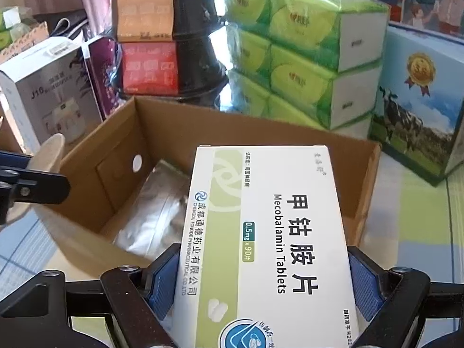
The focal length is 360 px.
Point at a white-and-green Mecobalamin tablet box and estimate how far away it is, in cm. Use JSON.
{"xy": [264, 268], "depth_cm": 12.3}
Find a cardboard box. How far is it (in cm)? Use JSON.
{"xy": [437, 86], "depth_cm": 41.3}
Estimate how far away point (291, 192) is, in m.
0.147
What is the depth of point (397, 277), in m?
0.094
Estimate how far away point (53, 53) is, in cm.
47.9
